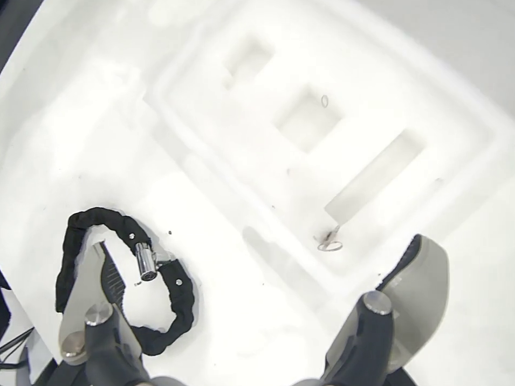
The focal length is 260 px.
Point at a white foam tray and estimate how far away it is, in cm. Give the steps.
Pixel: (314, 107)
Opposite edges: (249, 206), (401, 32)
Size in pixels = sqrt((401 - 249)^2 + (206 - 32)^2) = 231 px
Real size ≈ 20.8 cm
Distance from the camera = focal length * real size / size in pixels = 260 * 20.8 / 231 = 23.4 cm
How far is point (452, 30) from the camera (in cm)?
21.9
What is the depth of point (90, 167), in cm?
36.5
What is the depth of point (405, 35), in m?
0.211
